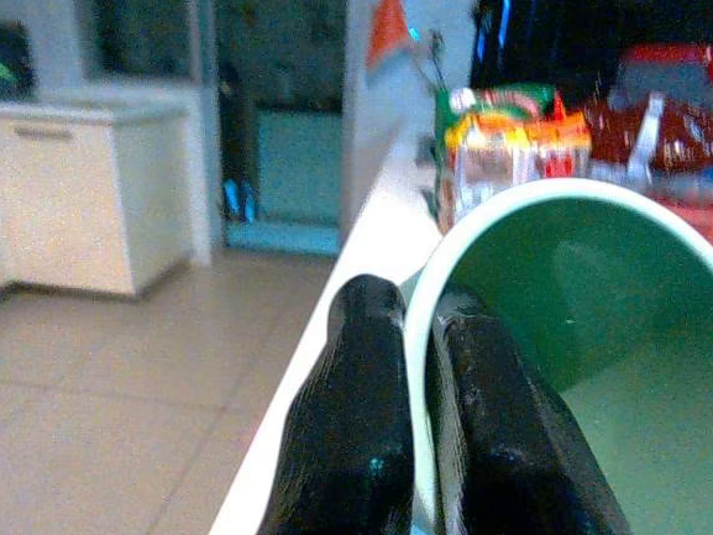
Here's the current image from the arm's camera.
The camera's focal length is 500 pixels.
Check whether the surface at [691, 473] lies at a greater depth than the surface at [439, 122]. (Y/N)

N

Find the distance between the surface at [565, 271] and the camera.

11.7 cm

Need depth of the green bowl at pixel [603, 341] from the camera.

12.4 cm

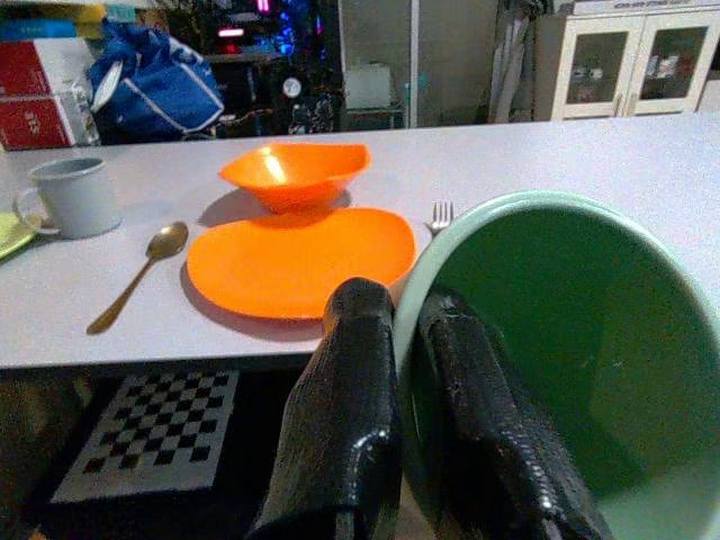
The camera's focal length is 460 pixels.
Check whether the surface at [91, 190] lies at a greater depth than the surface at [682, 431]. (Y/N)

Y

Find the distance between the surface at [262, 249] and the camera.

45.2 cm

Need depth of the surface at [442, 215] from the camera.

48.2 cm

